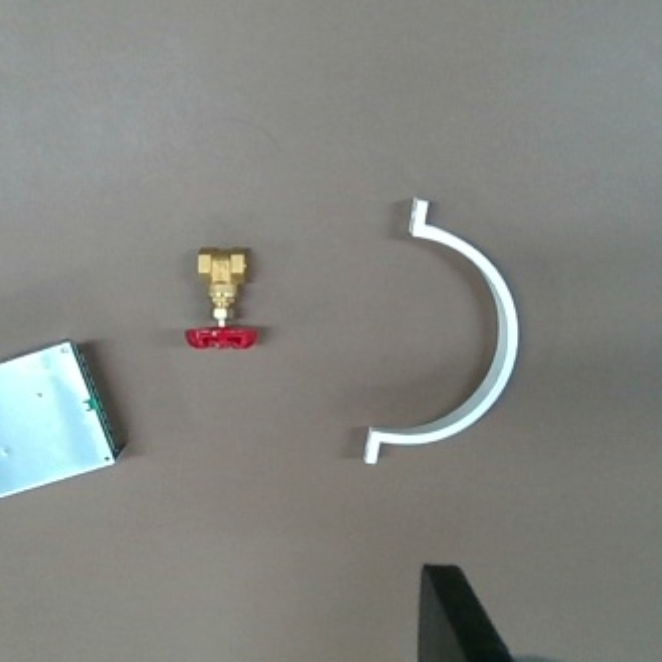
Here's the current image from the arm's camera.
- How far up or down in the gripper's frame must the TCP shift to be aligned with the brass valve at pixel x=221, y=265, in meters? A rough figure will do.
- Up by 0.06m.
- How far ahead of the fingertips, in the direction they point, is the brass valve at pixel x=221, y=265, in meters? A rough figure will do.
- Roughly 0.41m.
